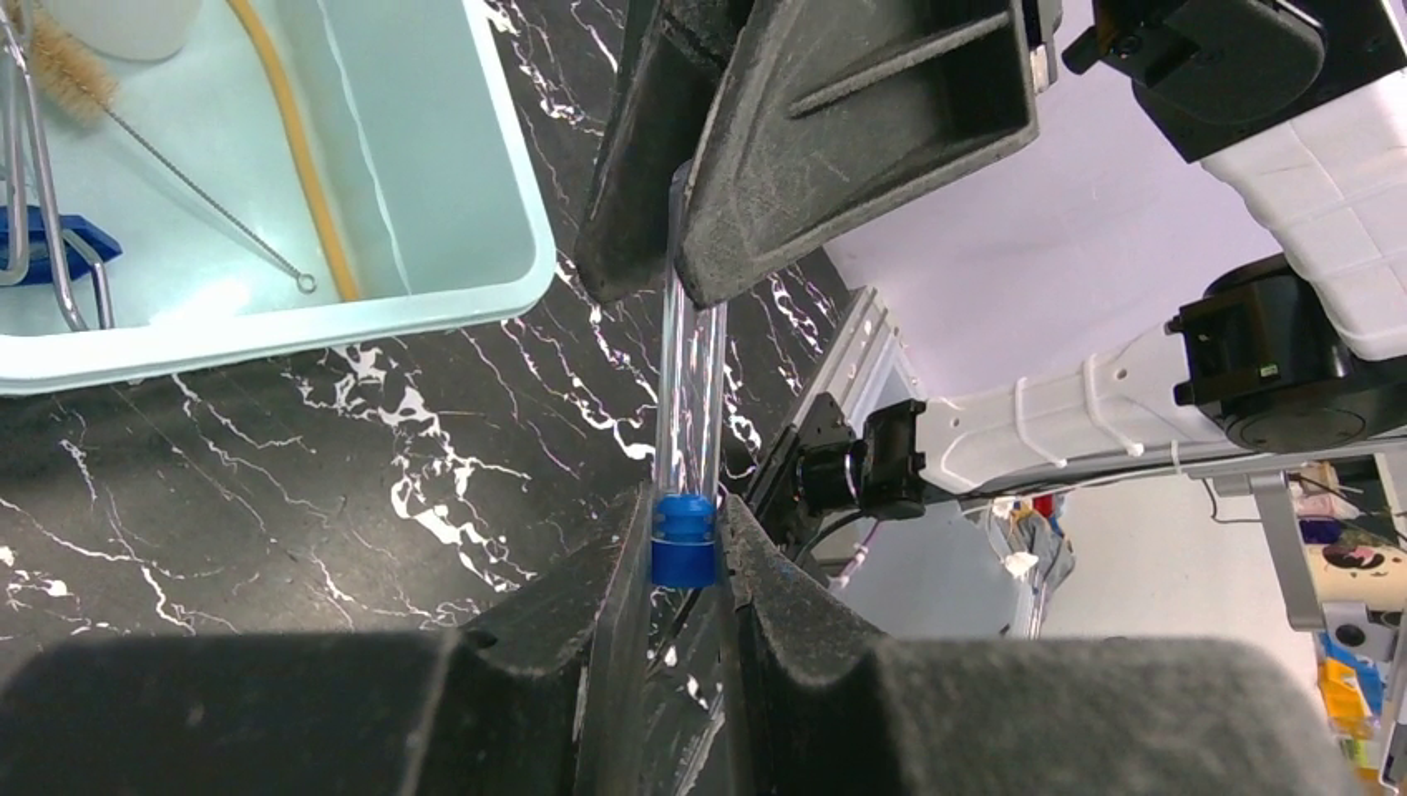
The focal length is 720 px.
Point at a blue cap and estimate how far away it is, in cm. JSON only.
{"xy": [681, 539], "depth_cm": 13.7}
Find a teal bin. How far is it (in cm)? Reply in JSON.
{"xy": [394, 67], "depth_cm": 34.9}
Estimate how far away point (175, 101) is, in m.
0.348
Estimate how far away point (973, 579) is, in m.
0.910
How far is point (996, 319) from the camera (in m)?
0.803
